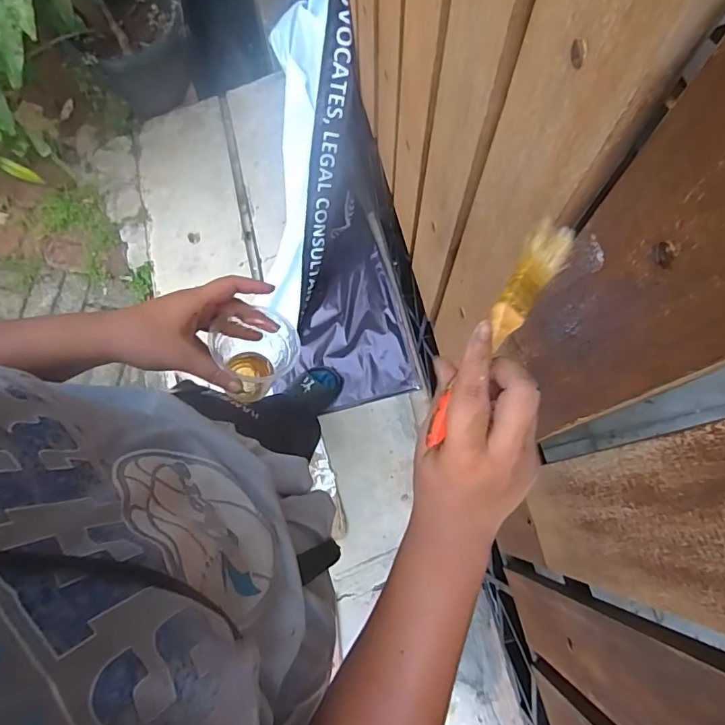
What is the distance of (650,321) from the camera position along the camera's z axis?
1.084ft

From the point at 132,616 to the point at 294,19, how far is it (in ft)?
5.069

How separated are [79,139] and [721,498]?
2.273 m

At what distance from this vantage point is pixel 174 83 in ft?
5.555

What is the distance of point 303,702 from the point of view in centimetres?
40.5

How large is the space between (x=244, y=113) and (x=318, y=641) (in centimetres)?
182.6

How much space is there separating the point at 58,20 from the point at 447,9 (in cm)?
105.9

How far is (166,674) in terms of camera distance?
20.4 cm

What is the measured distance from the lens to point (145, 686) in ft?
0.630

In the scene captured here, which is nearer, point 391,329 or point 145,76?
point 391,329

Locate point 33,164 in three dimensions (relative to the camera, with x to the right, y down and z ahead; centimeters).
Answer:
(-119.6, -72.1, 179.1)

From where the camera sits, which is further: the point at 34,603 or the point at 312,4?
the point at 312,4

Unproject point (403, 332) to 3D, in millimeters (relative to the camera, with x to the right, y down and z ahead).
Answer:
(123, -90, 1480)

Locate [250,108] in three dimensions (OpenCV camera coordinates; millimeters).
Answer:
(-406, -926, 1791)

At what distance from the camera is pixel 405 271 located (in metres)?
1.456

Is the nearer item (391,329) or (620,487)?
(620,487)

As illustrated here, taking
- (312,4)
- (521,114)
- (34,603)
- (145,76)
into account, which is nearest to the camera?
(34,603)

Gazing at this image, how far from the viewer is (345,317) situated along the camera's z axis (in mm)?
1532

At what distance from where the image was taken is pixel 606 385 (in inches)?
15.91

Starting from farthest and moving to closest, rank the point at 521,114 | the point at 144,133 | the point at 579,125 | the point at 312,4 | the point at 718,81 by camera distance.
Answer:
the point at 144,133 > the point at 312,4 > the point at 521,114 > the point at 579,125 > the point at 718,81

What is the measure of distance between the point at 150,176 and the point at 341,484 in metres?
1.313

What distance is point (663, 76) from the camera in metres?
0.286

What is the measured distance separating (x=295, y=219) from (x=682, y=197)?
146.5 cm
